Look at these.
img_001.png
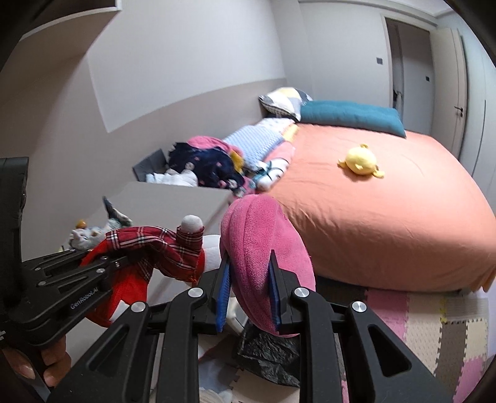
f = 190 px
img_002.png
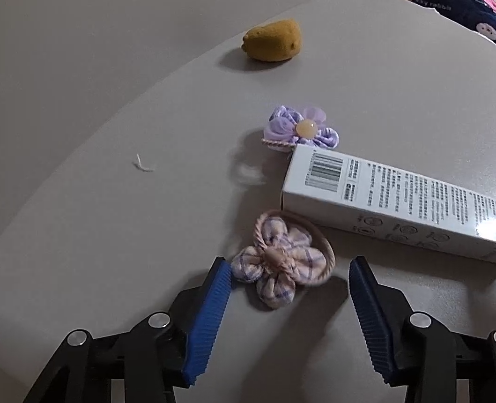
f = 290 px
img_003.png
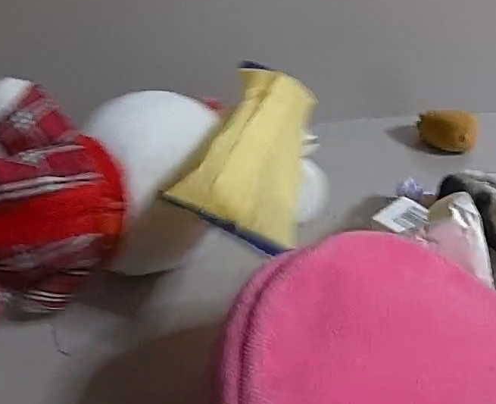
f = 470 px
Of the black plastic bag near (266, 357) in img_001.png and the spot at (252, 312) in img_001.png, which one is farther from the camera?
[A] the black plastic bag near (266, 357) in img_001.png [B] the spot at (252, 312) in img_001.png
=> A
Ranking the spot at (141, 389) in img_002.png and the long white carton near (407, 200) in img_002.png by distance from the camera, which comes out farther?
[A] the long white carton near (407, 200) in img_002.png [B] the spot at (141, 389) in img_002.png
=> A
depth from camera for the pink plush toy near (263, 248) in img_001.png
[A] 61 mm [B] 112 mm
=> B
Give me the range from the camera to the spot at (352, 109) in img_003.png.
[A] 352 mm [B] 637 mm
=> A
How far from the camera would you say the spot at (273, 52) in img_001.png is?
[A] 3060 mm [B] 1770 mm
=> B
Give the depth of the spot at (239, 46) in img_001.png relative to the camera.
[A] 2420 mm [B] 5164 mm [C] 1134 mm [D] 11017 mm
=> C
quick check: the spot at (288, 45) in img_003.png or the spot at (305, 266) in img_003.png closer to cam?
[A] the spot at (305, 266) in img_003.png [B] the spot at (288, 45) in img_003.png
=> A
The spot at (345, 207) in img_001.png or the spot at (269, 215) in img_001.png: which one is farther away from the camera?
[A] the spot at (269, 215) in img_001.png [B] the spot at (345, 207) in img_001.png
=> B
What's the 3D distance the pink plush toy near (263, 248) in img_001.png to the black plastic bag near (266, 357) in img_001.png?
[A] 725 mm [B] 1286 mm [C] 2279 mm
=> A
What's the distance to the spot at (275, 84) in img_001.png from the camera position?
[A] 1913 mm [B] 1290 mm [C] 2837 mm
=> A
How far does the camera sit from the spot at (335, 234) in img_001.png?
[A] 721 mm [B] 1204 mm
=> A
